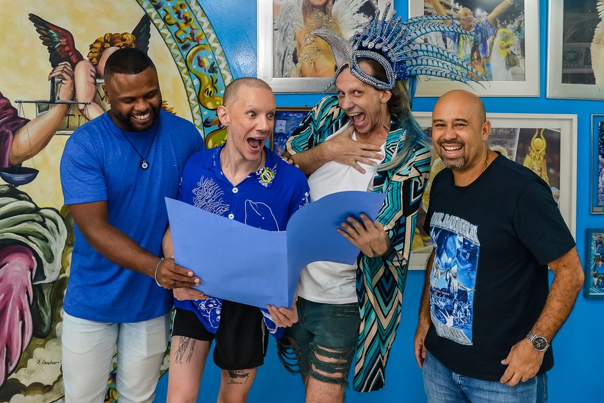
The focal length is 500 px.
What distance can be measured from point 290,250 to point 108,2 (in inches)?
83.4

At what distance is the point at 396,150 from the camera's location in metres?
2.04

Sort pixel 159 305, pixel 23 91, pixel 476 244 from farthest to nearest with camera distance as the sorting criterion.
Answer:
pixel 23 91 → pixel 159 305 → pixel 476 244

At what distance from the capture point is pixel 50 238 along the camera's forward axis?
2.90 metres

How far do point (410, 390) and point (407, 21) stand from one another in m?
2.17

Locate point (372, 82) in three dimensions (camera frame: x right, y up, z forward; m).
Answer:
(0.29, 0.49, 2.05)

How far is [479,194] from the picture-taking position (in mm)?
1774

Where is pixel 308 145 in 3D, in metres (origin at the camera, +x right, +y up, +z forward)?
(0.03, 0.26, 2.28)

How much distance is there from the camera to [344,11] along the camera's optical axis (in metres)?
2.86

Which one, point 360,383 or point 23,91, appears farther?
point 23,91

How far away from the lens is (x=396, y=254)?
80.6 inches

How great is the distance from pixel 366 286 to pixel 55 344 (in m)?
1.99

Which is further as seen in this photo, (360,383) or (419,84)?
(419,84)

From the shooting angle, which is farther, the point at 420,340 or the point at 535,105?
the point at 535,105

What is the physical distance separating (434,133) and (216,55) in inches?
61.8

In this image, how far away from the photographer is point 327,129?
226 centimetres

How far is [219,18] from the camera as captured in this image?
9.56ft

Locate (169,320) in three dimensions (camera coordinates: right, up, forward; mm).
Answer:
(-586, -524, 2186)

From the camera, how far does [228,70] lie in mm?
2922

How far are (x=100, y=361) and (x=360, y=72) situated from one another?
1630mm

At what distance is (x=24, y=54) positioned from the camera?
9.25 ft

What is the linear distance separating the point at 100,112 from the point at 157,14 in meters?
0.66

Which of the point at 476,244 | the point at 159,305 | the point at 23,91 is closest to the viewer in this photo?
the point at 476,244
